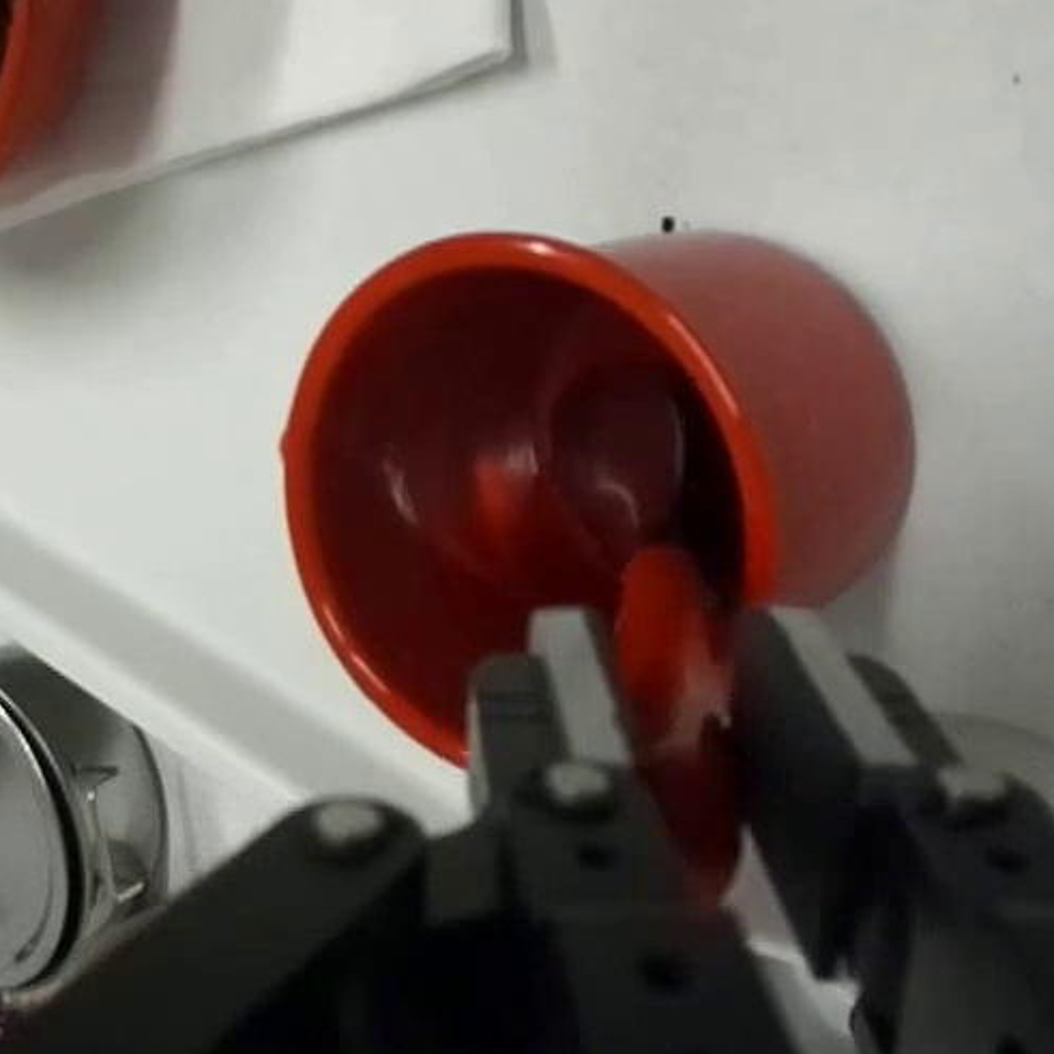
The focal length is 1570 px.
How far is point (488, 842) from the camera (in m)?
0.130
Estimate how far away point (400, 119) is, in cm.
33.6
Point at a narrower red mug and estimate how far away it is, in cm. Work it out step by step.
Position in the image: (445, 359)
Opposite edges: (299, 566), (867, 316)
Span in pixels = sqrt((867 - 299)**2 + (566 - 316)**2) = 621 px
True span ~ 10.9 cm
Distance from the camera = focal length * true span / span in pixels = 1570 * 10.9 / 621 = 27.6 cm
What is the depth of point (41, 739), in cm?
40.9
